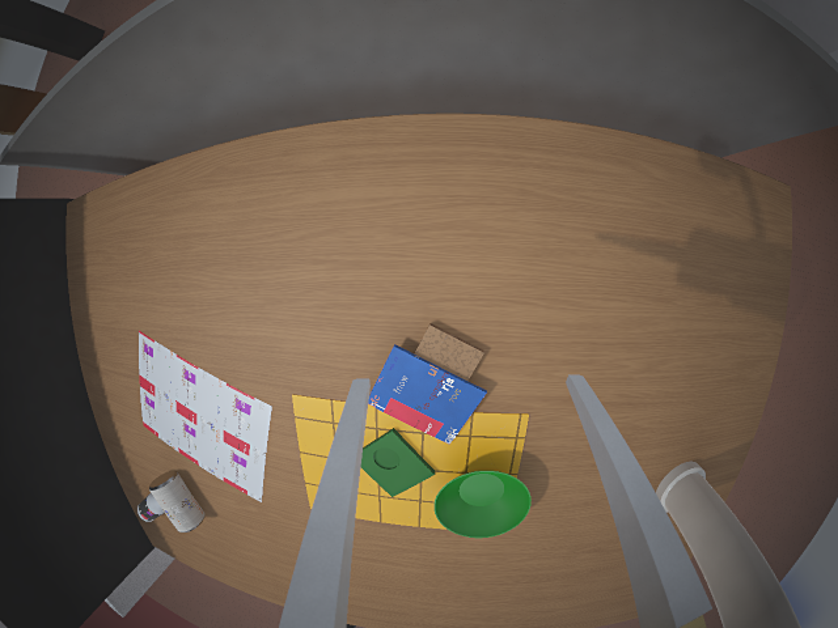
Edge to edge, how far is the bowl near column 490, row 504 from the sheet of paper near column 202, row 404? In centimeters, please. 24.7
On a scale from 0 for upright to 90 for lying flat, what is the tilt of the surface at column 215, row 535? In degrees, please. 90
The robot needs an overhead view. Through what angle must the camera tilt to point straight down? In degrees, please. 13
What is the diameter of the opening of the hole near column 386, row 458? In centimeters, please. 3.5
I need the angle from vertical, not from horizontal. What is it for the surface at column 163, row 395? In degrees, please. 90
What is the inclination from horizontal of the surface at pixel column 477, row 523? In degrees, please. 49
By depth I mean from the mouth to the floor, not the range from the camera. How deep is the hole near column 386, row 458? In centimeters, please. 0.3
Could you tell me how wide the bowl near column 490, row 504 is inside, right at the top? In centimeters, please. 11.9
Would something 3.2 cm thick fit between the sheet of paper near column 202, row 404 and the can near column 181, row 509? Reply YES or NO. YES
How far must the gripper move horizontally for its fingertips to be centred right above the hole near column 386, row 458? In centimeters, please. 22.4
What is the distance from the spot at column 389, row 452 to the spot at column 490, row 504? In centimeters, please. 16.0
